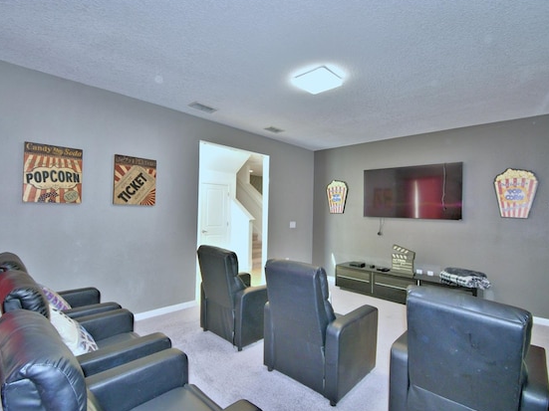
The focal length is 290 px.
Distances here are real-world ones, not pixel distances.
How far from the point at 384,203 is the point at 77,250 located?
464cm

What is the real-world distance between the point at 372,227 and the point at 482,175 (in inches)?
72.7

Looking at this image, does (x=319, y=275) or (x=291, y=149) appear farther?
(x=291, y=149)

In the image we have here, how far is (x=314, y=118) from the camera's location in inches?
164

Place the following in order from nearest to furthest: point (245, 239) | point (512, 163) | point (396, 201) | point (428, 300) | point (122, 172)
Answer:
point (428, 300) → point (122, 172) → point (512, 163) → point (396, 201) → point (245, 239)

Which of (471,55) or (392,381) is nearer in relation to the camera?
(392,381)

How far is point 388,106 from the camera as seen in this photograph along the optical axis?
144 inches

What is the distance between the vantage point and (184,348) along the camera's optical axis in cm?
284

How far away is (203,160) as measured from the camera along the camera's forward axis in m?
6.26

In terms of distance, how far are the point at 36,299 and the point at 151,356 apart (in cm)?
61

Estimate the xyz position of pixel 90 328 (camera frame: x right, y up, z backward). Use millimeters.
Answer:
(-1297, -867, -1980)

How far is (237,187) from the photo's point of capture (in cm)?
882

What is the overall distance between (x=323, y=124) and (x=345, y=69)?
1.73 meters

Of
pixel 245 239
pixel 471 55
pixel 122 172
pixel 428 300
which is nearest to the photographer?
pixel 428 300

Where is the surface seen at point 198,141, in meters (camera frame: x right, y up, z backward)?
(-1.12, 0.94, -4.20)

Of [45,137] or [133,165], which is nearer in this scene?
[45,137]

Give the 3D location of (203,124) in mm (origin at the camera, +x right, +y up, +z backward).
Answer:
(-1061, 1204, -4257)

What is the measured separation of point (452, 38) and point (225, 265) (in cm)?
264

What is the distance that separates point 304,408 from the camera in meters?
2.05

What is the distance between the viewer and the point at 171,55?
2.50m

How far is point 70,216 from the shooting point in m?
3.04

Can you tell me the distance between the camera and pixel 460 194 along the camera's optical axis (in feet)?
14.6

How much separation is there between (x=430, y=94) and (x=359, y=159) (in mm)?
2396
